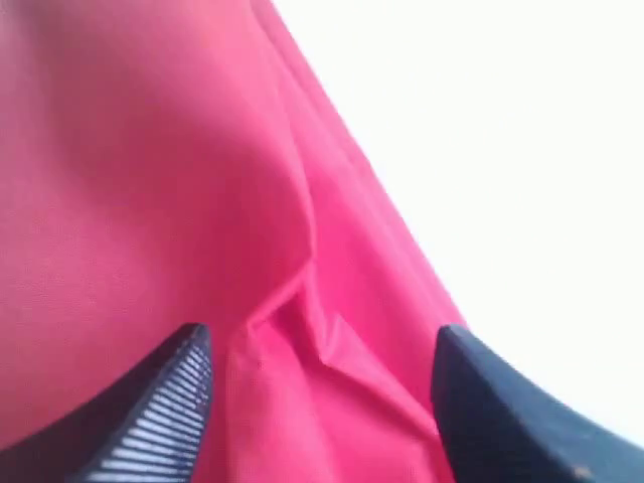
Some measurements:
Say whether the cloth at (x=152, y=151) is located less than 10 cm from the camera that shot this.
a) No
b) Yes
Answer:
a
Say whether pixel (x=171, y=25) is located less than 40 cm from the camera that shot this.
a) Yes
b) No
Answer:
a
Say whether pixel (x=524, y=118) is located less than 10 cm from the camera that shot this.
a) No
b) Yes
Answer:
a
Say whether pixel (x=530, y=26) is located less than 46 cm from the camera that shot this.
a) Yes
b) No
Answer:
a
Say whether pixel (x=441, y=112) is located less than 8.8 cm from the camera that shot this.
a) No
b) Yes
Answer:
a
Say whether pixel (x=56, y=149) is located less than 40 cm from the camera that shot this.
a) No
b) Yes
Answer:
b
